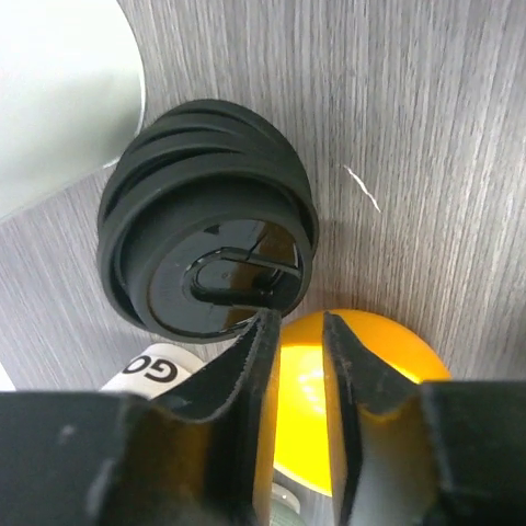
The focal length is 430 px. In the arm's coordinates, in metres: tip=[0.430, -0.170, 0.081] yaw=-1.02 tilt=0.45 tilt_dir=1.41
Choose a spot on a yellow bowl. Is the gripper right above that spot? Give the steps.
Yellow bowl: at (302, 435)
Spot straight below the gripper: (350, 229)
Gap right in the picture ≈ -0.010 m
Gap up in the picture ≈ -0.111 m
Picture right, in the arm's axes = (cos(yaw), sin(yaw)) = (cos(-1.02), sin(-1.02)) = (0.523, -0.852)
Picture up, in the arm's axes = (-sin(yaw), cos(yaw)) = (0.852, 0.523)
Move = gap right × picture right + gap up × picture up = -0.010 × (0.523, -0.852) + (-0.111) × (0.852, 0.523) = (-0.100, -0.050) m
New position = tip + move = (0.430, -0.170) + (-0.100, -0.050) = (0.330, -0.220) m
Length of the move = √((-0.100)² + (-0.050)²) = 0.112 m
Lined up (within 0.02 m)? 0.112 ≥ 0.02, so no
